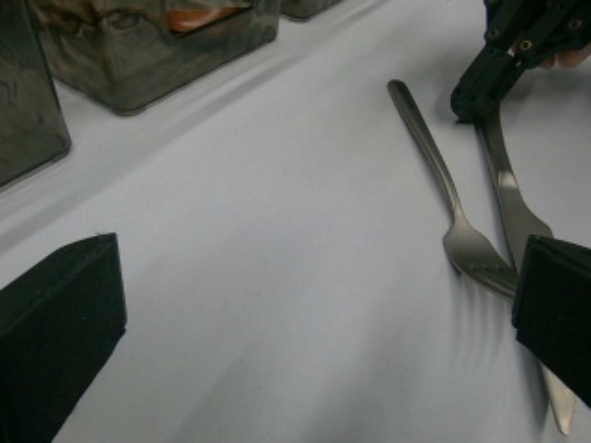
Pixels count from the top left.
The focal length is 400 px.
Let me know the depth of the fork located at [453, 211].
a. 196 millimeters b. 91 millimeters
a. 196 millimeters
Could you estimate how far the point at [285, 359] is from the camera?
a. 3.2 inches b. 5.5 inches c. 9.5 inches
b. 5.5 inches
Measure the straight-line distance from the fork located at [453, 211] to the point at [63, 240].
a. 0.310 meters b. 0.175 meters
b. 0.175 meters
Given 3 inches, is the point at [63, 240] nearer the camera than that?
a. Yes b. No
b. No
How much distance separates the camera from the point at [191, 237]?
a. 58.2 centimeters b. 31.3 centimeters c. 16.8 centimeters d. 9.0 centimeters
c. 16.8 centimeters
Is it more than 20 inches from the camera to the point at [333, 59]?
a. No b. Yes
a. No
